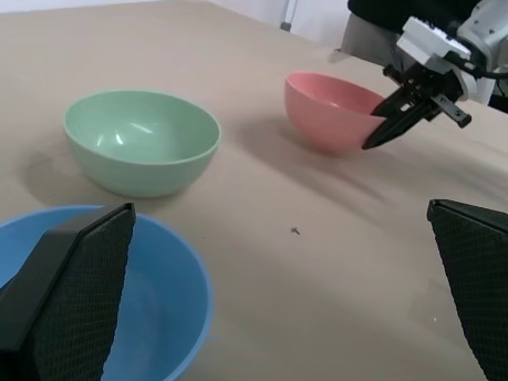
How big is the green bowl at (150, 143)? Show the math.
Real span ≈ 11.8 cm
Opposite edges: (70, 143), (218, 143)
Span in the image = 218 - 70 = 148 px
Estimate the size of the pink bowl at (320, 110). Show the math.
Real span ≈ 9.9 cm
Opposite edges: (285, 99), (375, 129)
Span in the image = √((375 - 285)² + (129 - 99)²) = 95 px
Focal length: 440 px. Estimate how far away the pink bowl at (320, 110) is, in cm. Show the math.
Depth = focal length · real span / span in the image = 440 · 9.9 / 95 = 45.9 cm
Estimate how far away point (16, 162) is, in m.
0.370
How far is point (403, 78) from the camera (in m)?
0.444
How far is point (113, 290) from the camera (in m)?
0.087
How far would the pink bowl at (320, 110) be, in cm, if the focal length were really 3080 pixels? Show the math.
Depth = focal length · real span / span in the image = 3080 · 9.9 / 95 = 321.0 cm
